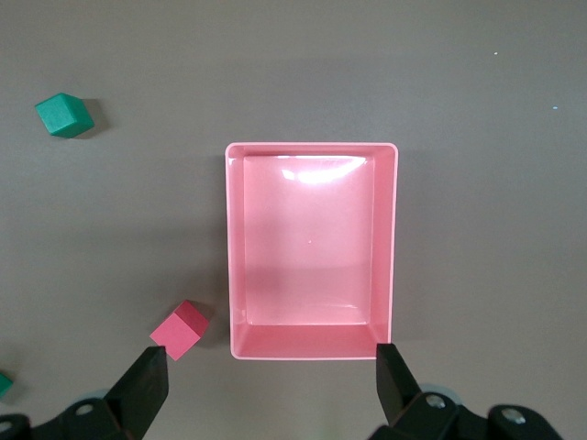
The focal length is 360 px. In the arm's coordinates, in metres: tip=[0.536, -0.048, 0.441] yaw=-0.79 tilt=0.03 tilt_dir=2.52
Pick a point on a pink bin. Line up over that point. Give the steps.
Pink bin: at (310, 205)
Where the gripper would land: (293, 225)
Error right in the picture ≈ 0.029 m
Error up in the picture ≈ 0.033 m
Picture right, in the arm's axes = (cos(yaw), sin(yaw)) = (cos(-0.79), sin(-0.79)) = (0.704, -0.710)
Picture up, in the arm's axes = (-sin(yaw), cos(yaw)) = (0.710, 0.704)
Move = error right × picture right + error up × picture up = 0.029 × (0.704, -0.710) + 0.033 × (0.710, 0.704) = (0.044, 0.003) m
New position = tip + move = (0.536, -0.048) + (0.044, 0.003) = (0.580, -0.045) m
Distance to move = √(0.044² + 0.003²) = 0.044 m
Lined up already (within 0.02 m)? 0.044 ≥ 0.02, so no
